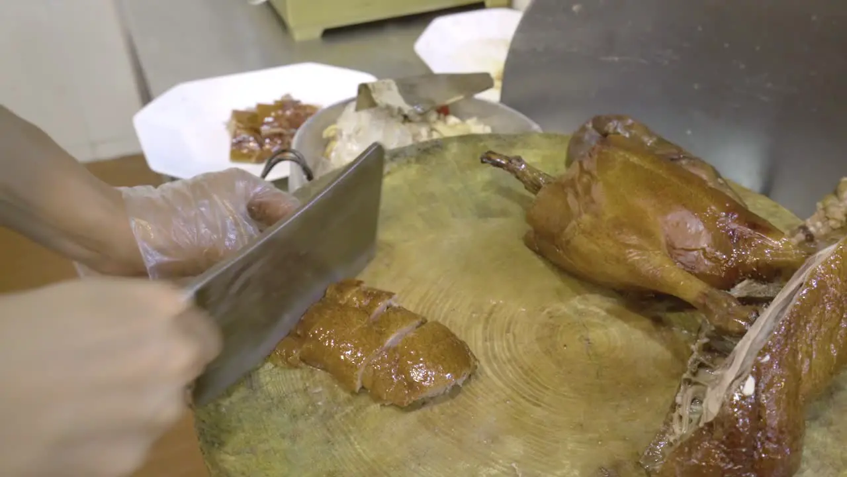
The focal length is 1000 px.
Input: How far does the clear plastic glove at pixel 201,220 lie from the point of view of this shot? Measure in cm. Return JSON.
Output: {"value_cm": 77.2}
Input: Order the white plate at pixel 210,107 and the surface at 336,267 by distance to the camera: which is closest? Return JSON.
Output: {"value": "surface at 336,267"}
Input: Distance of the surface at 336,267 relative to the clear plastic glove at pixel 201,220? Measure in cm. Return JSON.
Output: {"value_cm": 11.6}
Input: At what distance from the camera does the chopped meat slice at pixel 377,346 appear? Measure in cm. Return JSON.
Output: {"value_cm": 68.3}
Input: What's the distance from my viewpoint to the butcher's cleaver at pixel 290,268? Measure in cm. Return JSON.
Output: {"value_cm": 69.6}
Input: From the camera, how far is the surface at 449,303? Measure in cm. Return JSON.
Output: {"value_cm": 74.4}
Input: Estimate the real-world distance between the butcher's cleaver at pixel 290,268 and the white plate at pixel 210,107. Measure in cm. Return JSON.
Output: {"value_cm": 48.0}
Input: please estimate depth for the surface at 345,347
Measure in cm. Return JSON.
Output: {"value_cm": 68.6}
